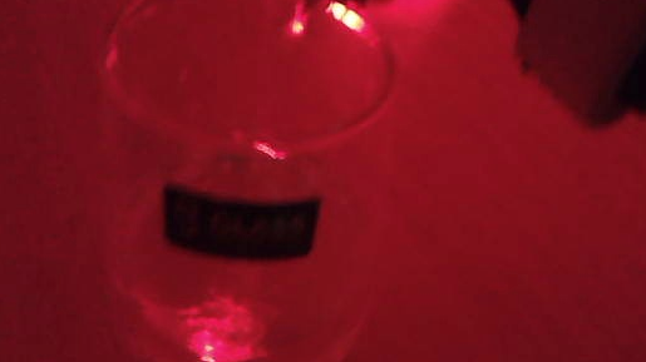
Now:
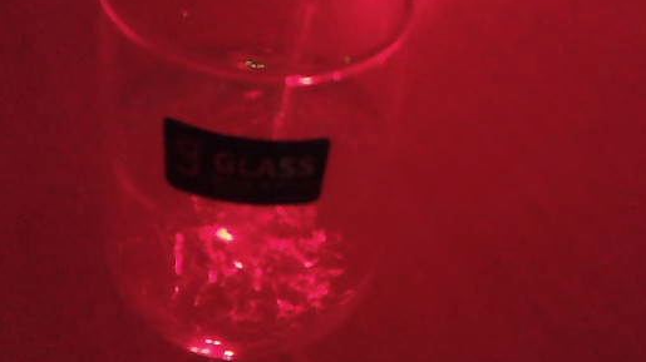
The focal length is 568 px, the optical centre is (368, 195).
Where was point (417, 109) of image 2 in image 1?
[403, 165]
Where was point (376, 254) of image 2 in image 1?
[367, 300]
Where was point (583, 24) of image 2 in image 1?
hidden
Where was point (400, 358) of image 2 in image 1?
out of view
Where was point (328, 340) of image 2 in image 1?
out of view
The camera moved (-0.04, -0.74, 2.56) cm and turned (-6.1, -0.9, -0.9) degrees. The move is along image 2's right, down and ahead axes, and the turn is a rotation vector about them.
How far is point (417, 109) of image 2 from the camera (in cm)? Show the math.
In image 1: (403, 165)
Lens distortion: small
With the camera's turn undone = (403, 165) rotated by (6.1, 0.9, 0.9) degrees = (413, 104)
Shift in y = 104 - 109 = -5 px, too small to triangulate
Estimated depth ≈ 43.5 cm
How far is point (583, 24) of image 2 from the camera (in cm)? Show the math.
In image 1: hidden, so can't triangulate
Estimated depth ≈ 55.8 cm
